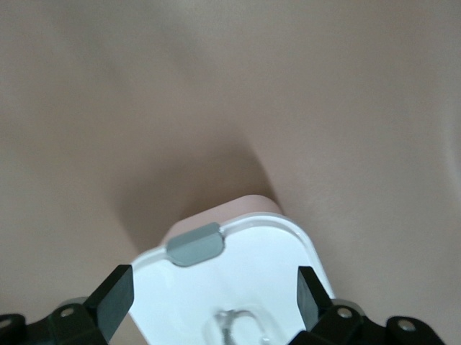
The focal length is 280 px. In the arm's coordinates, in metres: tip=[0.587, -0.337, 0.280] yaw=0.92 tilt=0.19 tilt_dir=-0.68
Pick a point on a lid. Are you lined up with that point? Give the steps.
Lid: pixel (245, 267)
Going straight down, the gripper lands at: (227, 165)
Gap right in the picture ≈ 0.022 m
Gap up in the picture ≈ -0.080 m
Picture right, in the arm's axes = (cos(yaw), sin(yaw)) = (cos(0.92), sin(0.92)) = (0.606, 0.796)
Picture up, in the arm's axes = (-sin(yaw), cos(yaw)) = (-0.796, 0.606)
Move = gap right × picture right + gap up × picture up = 0.022 × (0.606, 0.796) + (-0.080) × (-0.796, 0.606) = (0.077, -0.031) m
New position = tip + move = (0.587, -0.337) + (0.077, -0.031) = (0.664, -0.368) m
Length of the move = √(0.077² + (-0.031)²) = 0.083 m
Lined up (within 0.02 m)? 0.083 ≥ 0.02, so no
